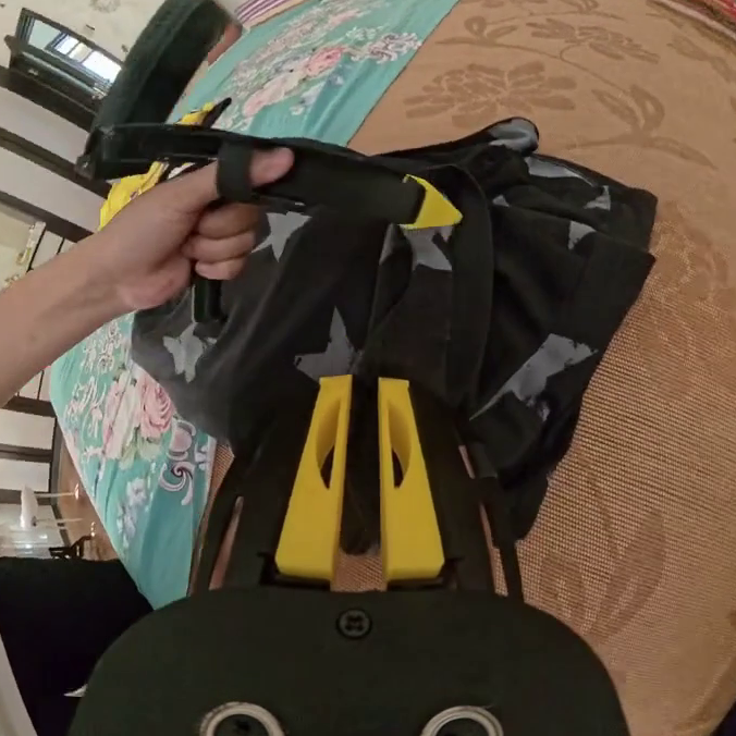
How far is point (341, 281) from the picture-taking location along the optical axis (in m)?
0.218

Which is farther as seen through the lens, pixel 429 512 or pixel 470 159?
pixel 470 159

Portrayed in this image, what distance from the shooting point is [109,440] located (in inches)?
14.22

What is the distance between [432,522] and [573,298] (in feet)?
0.498

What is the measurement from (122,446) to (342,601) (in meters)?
0.452

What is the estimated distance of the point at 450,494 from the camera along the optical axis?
73 millimetres

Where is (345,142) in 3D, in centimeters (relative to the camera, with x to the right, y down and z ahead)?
(-2.3, -26.1, 30.1)

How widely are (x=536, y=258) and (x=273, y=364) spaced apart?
0.192m

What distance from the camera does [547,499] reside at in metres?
0.154

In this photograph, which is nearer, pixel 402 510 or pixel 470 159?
pixel 402 510

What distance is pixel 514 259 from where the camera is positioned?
173mm

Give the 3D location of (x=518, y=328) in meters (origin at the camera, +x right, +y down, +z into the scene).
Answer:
(0.088, -0.024, 0.166)

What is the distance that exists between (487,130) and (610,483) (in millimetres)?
272

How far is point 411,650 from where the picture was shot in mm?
38

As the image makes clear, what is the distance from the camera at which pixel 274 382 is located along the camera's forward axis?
0.722 ft

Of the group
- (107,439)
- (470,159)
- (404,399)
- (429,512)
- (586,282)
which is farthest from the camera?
(107,439)

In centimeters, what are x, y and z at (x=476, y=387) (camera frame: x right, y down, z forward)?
(6.2, 1.0, 16.9)

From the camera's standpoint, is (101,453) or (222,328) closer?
(222,328)

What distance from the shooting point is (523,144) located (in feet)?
0.604

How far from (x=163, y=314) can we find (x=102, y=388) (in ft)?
0.870

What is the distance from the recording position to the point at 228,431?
22.6 cm

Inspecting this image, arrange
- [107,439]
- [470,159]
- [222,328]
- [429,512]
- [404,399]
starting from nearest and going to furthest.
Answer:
1. [429,512]
2. [404,399]
3. [470,159]
4. [222,328]
5. [107,439]

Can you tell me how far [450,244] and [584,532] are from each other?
0.642ft
